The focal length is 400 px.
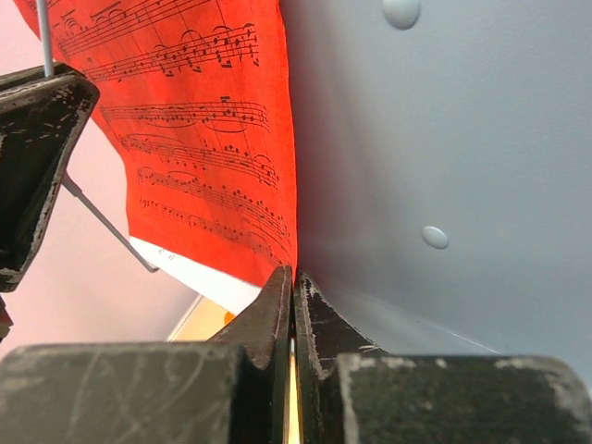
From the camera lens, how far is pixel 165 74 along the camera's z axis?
0.15 meters

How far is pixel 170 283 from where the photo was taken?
830 mm

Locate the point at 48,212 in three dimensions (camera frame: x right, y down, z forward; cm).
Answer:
(-10.0, -0.4, 16.1)

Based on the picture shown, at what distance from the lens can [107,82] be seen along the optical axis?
0.18 metres

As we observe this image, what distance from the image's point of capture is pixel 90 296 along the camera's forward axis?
69.4 centimetres

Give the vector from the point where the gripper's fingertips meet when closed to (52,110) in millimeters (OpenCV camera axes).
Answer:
(-91, -71, 4)

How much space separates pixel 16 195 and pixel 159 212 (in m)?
0.08

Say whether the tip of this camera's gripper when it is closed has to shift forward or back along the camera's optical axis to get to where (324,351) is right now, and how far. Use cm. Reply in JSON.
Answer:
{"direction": "back", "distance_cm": 7.3}

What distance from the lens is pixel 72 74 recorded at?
15.4 cm

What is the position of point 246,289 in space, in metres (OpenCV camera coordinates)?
(-0.024, 0.033, 0.198)

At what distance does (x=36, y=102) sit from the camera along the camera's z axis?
0.15 meters

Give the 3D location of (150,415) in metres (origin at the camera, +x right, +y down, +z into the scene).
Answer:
(-0.011, 0.015, 0.031)

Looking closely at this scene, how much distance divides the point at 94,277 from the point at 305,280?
0.68 meters

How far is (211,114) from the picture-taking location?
5.57 inches

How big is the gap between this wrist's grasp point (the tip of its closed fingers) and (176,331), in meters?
0.75

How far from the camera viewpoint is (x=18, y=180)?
0.15 m

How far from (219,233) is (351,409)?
0.536 ft

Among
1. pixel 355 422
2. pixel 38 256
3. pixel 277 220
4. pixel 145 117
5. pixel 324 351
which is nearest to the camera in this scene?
pixel 355 422

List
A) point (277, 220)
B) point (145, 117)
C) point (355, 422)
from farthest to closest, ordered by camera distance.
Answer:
point (145, 117) → point (277, 220) → point (355, 422)

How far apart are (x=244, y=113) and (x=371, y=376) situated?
0.11 meters

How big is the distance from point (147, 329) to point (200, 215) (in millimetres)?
693

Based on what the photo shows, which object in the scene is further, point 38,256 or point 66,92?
point 38,256

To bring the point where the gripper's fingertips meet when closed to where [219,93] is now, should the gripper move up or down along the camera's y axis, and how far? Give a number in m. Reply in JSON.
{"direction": "up", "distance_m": 0.070}

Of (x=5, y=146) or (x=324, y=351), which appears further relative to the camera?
(x=5, y=146)

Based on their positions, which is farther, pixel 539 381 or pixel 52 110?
pixel 52 110

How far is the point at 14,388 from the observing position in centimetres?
3.2

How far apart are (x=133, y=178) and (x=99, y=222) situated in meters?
0.53
